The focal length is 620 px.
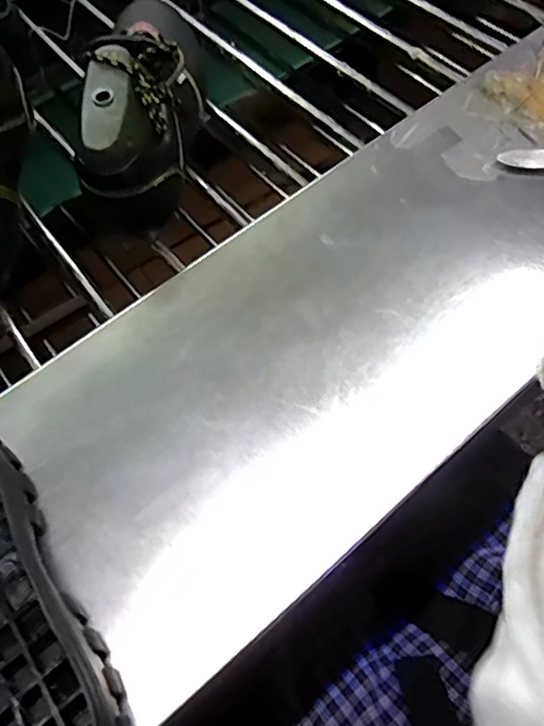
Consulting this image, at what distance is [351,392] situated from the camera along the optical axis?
41.6cm

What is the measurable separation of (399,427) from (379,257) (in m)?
0.136

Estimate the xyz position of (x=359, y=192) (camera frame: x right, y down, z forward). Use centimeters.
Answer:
(7.2, -14.1, 50.1)

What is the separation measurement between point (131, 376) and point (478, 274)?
26.0cm

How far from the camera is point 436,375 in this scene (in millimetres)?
415

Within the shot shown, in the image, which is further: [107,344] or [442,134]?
[442,134]

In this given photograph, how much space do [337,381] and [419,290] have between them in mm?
94

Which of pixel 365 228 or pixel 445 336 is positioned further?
pixel 365 228

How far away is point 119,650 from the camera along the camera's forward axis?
0.349m

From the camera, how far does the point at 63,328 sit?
2.860 feet

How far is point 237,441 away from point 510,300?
0.212m

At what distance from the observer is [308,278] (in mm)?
457

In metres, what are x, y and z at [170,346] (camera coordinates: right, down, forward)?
(-0.073, -0.013, 0.441)

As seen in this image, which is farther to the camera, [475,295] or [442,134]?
[442,134]

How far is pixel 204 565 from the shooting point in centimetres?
37.1

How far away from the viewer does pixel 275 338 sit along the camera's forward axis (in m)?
0.438

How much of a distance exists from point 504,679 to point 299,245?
315 millimetres

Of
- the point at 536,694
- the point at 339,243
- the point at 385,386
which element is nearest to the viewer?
the point at 536,694

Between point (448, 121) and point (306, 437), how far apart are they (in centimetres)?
31.2

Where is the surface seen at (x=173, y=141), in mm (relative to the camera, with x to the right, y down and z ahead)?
(-81, -182, 494)

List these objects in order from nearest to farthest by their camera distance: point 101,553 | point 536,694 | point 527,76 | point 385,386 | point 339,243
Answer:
point 536,694 < point 101,553 < point 385,386 < point 339,243 < point 527,76

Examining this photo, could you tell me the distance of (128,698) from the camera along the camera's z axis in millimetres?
335

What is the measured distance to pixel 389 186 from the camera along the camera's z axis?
0.501 m
